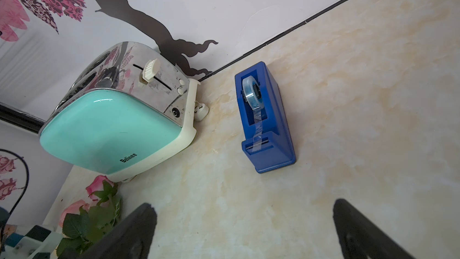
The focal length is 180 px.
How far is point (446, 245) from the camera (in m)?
0.160
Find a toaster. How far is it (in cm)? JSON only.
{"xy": [118, 125], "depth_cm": 31.3}
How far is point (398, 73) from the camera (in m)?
0.254
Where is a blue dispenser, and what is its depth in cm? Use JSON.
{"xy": [267, 147], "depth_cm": 23.7}
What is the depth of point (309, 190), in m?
0.236
